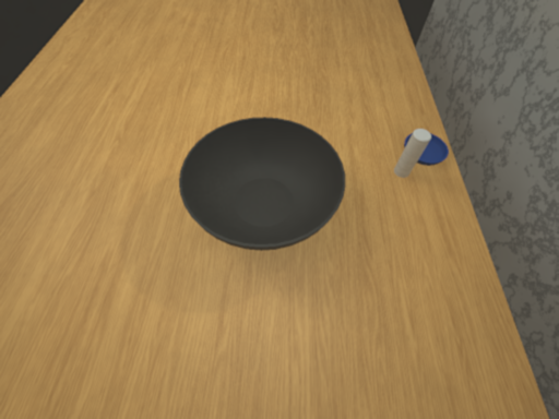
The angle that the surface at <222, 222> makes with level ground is 38°.
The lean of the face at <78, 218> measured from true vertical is 90°.
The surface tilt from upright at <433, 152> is 90°.
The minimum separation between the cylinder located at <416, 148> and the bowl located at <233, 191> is 10.1 cm.
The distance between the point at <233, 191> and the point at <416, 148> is 24.8 cm.
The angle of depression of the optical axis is 57°.
